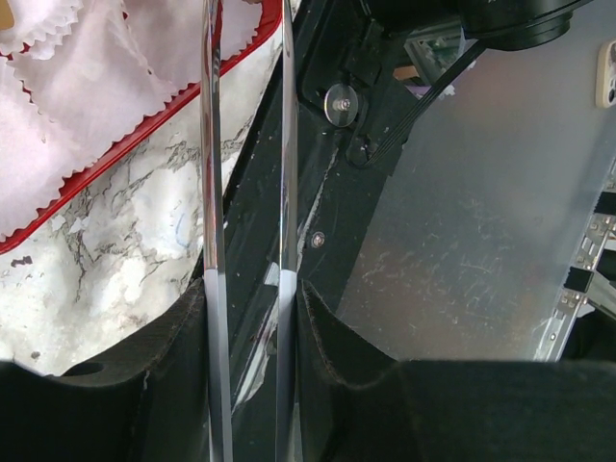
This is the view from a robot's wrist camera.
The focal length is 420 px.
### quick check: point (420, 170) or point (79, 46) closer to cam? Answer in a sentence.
Point (79, 46) is the nearer one.

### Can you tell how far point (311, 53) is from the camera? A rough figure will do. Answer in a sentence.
It's 27 cm away.

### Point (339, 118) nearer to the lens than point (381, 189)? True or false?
True.

